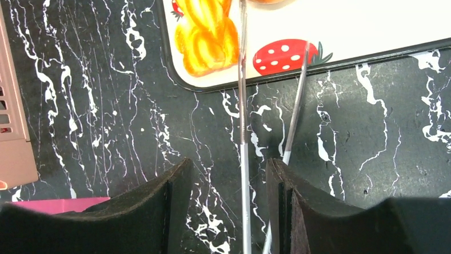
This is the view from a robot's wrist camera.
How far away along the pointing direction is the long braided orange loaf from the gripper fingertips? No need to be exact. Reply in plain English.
For the fingertips to be even with the long braided orange loaf, the arm must advance 164 millimeters.
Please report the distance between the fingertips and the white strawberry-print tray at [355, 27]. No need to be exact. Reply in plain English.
From the fingertips, the distance to the white strawberry-print tray comes to 188 millimeters.
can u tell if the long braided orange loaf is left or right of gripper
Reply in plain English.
The long braided orange loaf is positioned to the gripper's left.
